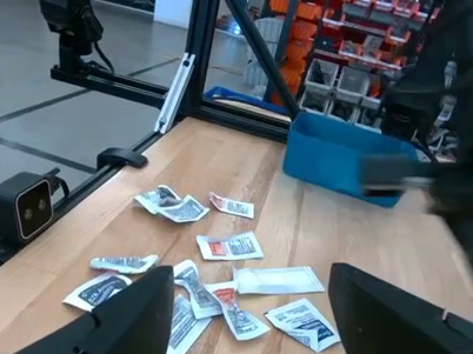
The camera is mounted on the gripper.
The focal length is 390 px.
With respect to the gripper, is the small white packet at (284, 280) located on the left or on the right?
right

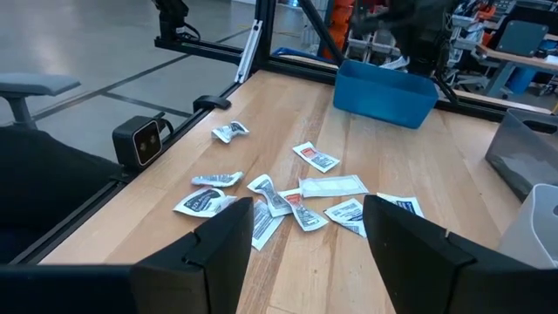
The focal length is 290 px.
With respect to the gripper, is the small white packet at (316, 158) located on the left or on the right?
right

